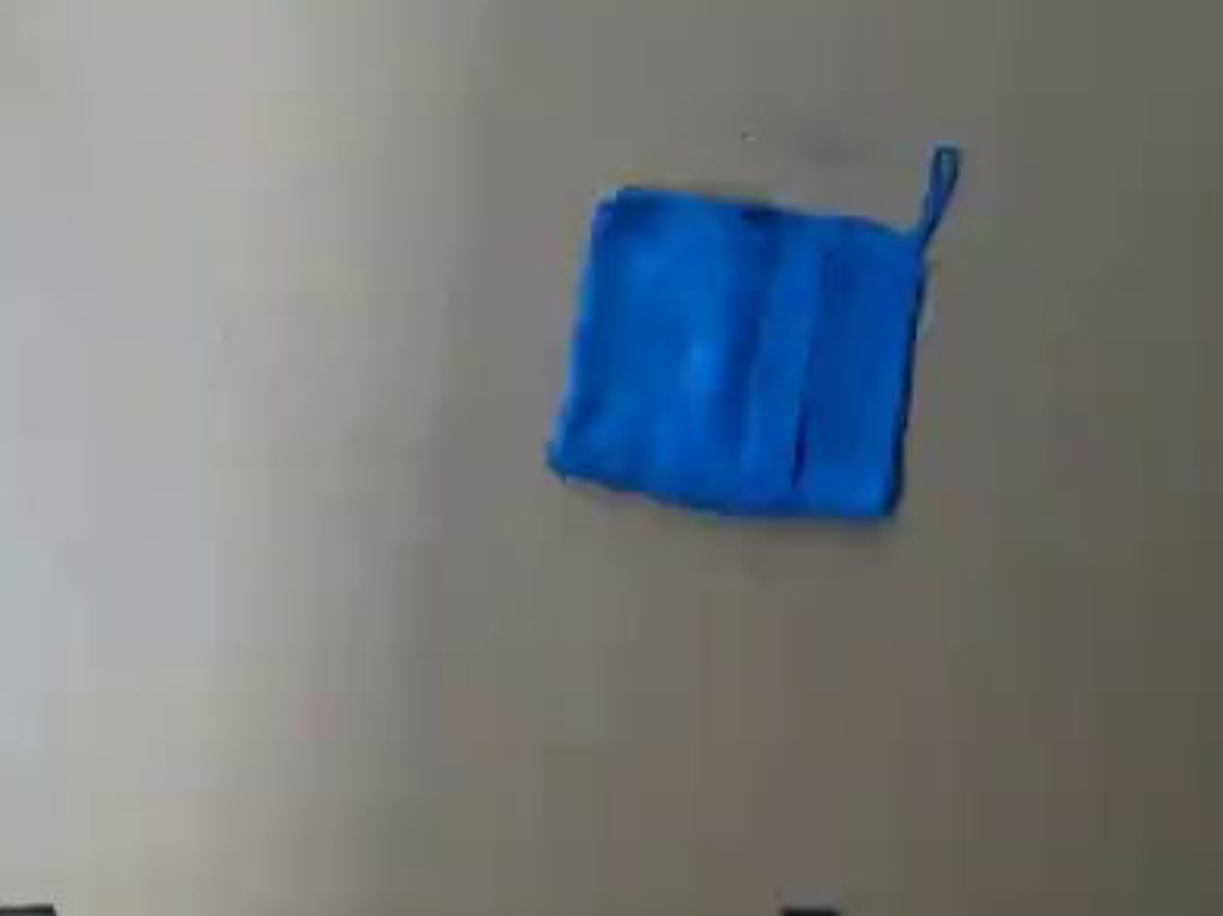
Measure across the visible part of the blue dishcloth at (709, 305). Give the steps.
Physical span ≈ 16.7 cm
Opposite edges: (583, 282), (912, 344)
Span in pixels = √((912 − 583)² + (344 − 282)²) = 335 px
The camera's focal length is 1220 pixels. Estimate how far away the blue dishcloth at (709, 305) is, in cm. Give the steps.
Depth = focal length × physical span / span in pixels = 1220 × 16.7 / 335 = 60.8 cm
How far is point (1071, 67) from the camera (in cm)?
59.1
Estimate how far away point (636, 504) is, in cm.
61.8
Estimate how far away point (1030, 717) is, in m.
0.623
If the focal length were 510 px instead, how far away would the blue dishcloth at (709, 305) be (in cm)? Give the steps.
Depth = focal length × physical span / span in pixels = 510 × 16.7 / 335 = 25.4 cm
